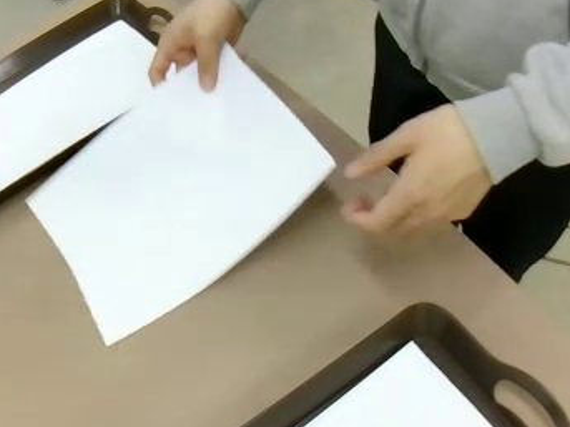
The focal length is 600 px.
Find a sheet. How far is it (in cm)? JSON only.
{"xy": [188, 181], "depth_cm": 67.1}
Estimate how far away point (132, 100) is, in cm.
77.1
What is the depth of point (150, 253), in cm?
64.3
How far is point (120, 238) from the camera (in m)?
0.664
